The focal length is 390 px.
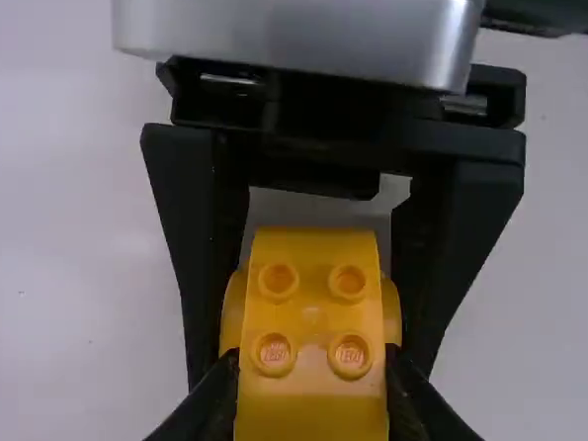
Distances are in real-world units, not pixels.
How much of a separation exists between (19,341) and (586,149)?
10.60 inches

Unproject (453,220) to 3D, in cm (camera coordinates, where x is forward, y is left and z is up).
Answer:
(9.7, -4.1, 0.0)

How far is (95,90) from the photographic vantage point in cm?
20.6

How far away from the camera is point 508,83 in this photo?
0.102 m

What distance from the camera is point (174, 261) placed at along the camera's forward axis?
0.104 metres

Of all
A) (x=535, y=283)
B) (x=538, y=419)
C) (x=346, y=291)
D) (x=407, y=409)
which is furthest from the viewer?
(x=535, y=283)

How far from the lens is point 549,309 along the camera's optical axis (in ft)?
0.491

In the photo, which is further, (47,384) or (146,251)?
(146,251)

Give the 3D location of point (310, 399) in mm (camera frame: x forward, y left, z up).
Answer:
(81, -4, -38)

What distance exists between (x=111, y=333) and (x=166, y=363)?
2.4 centimetres

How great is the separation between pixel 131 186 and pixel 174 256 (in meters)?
0.086

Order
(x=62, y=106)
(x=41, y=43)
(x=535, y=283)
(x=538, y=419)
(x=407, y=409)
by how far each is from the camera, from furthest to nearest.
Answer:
(x=41, y=43) > (x=62, y=106) > (x=535, y=283) > (x=538, y=419) > (x=407, y=409)

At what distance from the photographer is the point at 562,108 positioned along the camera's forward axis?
0.685 ft

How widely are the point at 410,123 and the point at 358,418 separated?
0.069 metres

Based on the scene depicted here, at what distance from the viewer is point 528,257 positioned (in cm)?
16.1

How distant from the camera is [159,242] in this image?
162 mm

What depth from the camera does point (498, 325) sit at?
146 mm

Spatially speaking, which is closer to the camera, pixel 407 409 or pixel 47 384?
pixel 407 409

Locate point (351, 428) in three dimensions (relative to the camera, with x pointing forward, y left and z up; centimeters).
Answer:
(8.0, -1.2, -4.4)

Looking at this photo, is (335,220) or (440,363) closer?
(440,363)

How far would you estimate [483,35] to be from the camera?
0.238 meters

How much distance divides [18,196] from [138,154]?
53 millimetres

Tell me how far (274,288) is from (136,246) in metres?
0.091
